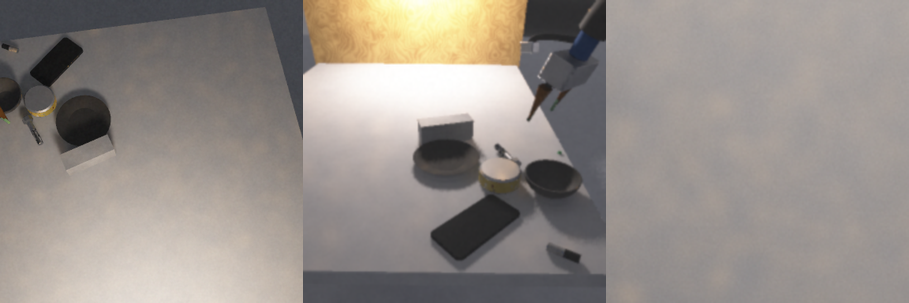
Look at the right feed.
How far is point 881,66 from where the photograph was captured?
0.697 feet

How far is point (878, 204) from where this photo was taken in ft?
0.719

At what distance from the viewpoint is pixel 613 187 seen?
0.737 feet

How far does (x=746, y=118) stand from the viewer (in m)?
0.218
